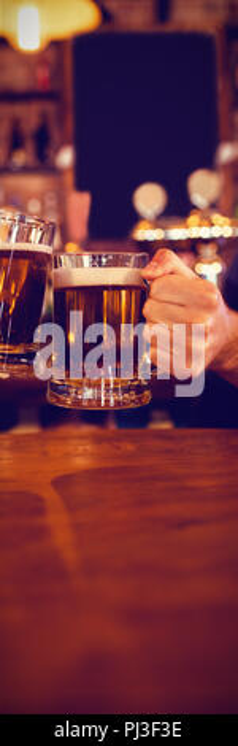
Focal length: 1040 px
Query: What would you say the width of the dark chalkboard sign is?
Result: Around 0.63 m
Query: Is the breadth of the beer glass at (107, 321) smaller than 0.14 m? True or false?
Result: True
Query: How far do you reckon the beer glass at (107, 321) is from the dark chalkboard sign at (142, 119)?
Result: Around 3.50 m
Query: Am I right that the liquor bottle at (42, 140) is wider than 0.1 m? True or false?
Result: False
